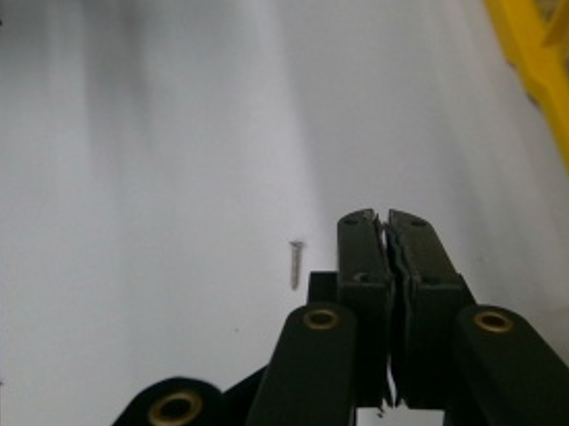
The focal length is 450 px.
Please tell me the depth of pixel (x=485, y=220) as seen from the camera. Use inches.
8.5 in
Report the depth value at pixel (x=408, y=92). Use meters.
0.247 m
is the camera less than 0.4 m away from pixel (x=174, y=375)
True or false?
true
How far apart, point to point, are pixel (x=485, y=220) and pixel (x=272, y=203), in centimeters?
11.2 cm
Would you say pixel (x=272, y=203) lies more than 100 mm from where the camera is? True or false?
true
